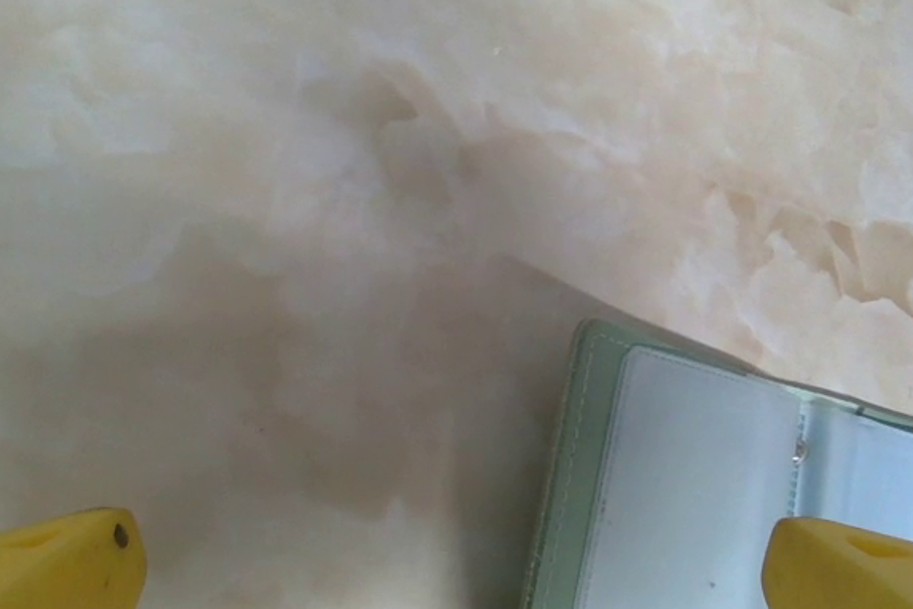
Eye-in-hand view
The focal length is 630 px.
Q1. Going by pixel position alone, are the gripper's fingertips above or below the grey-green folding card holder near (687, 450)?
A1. In the image, the gripper's fingertips are below the grey-green folding card holder near (687, 450).

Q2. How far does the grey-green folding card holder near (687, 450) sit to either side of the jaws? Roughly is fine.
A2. Should be 0.05 m to the right.

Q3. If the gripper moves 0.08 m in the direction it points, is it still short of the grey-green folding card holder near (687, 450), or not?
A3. no

